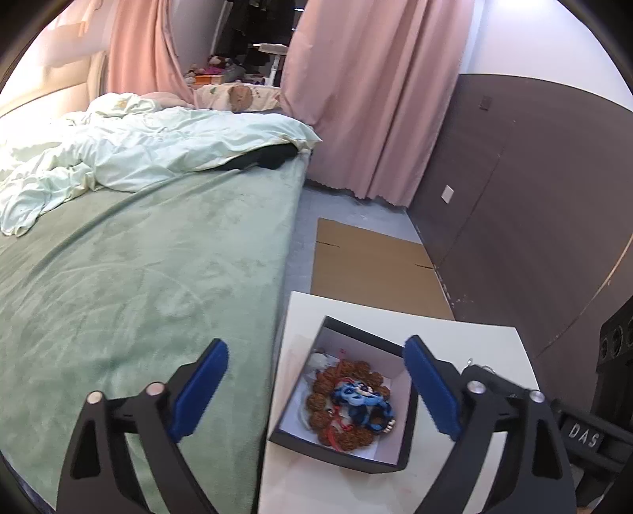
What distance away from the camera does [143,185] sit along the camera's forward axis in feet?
1.382

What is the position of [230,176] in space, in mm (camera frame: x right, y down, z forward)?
(-213, -236, 548)

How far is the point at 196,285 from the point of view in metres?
0.290

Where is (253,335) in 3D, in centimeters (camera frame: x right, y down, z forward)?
(-7.2, 7.3, 26.5)

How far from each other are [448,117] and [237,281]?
5.723 ft

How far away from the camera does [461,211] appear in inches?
43.75

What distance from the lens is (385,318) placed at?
32.6 centimetres

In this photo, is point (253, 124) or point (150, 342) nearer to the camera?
point (150, 342)

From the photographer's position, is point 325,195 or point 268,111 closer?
point 268,111

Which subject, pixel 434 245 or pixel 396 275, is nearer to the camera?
pixel 396 275

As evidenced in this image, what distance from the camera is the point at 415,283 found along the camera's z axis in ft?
3.805

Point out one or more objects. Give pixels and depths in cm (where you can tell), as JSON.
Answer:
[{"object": "dark wall panel", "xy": [514, 198], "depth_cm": 72.7}, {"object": "brown bead bracelet", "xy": [350, 435]}, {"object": "blue charm", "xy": [362, 401], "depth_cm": 18.4}, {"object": "black jewelry box", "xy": [358, 455]}, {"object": "white table", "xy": [467, 332], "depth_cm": 33.8}, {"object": "green bed", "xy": [139, 277], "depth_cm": 26.7}]

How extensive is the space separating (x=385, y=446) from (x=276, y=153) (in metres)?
0.713

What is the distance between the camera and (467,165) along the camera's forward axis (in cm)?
106.1

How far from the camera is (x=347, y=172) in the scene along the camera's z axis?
157.9cm

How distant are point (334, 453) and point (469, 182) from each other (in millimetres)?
1346

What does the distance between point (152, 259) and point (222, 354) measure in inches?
11.08

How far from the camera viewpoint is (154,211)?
1.249 ft
